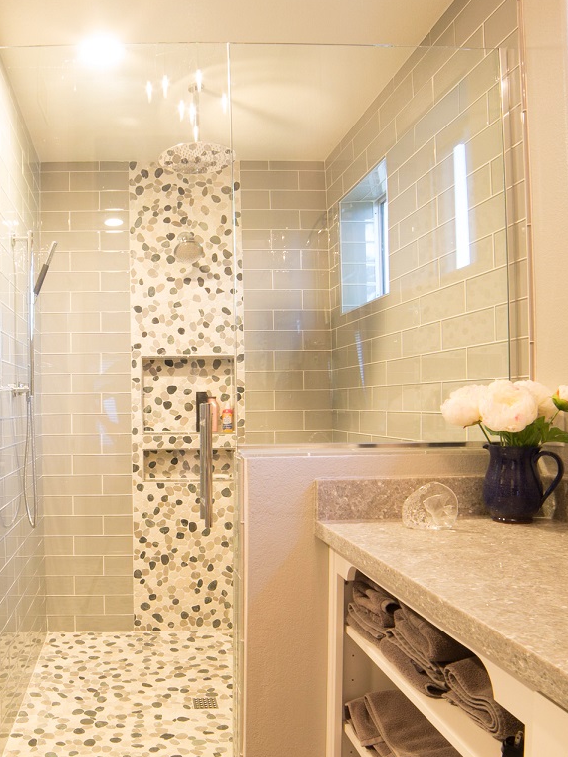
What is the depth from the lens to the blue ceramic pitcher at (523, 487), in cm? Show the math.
Edges: (484, 479), (561, 478)
Actual span across the view ≈ 18.4 cm
Span in pixels = √((561 - 484)² + (479 - 478)²) = 77 px
Focal length ≈ 620 px
Depth = focal length × actual span / span in pixels = 620 × 18.4 / 77 = 148.2 cm
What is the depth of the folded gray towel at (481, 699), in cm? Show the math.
Edges: (452, 663), (503, 740)
Actual span across the view ≈ 14.3 cm
Span in pixels = √((503 - 452)² + (740 - 663)²) = 92 px
Depth = focal length × actual span / span in pixels = 620 × 14.3 / 92 = 96.4 cm
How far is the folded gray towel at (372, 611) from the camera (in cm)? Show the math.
Edges: (350, 594), (393, 625)
Actual span across the view ≈ 11.7 cm
Span in pixels = √((393 - 350)² + (625 - 594)²) = 53 px
Depth = focal length × actual span / span in pixels = 620 × 11.7 / 53 = 136.9 cm
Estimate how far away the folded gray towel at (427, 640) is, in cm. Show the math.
Edges: (400, 604), (474, 656)
Actual span across the view ≈ 15.9 cm
Span in pixels = √((474 - 400)² + (656 - 604)²) = 90 px
Depth = focal length × actual span / span in pixels = 620 × 15.9 / 90 = 109.5 cm
